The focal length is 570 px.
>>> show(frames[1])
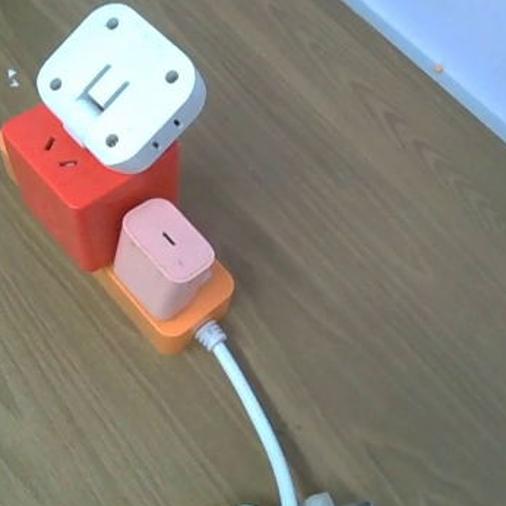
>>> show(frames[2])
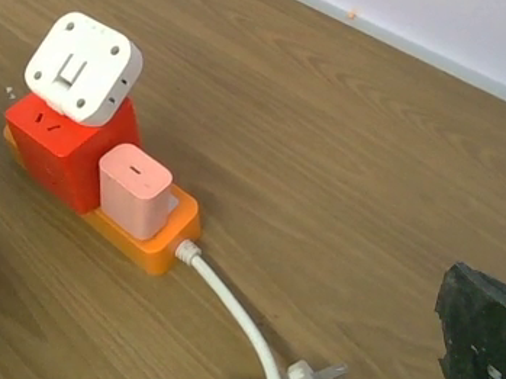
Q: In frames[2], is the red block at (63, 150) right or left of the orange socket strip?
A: left
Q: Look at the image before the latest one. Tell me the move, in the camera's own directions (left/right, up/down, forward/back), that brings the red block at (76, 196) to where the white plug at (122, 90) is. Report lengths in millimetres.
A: right 19 millimetres, up 45 millimetres and back 0 millimetres
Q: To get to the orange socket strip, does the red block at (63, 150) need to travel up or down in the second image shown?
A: down
